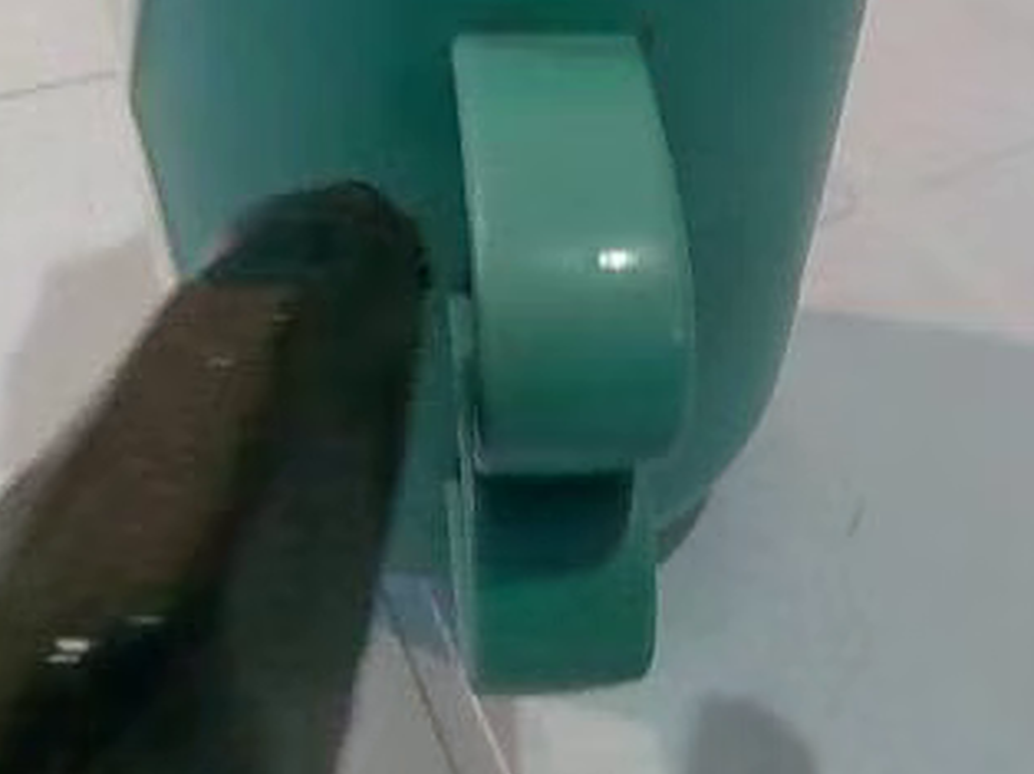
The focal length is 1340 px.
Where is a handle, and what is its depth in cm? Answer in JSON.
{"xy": [577, 327], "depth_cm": 8.9}
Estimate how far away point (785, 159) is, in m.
0.137
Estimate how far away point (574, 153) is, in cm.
9.7
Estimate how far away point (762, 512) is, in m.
0.181
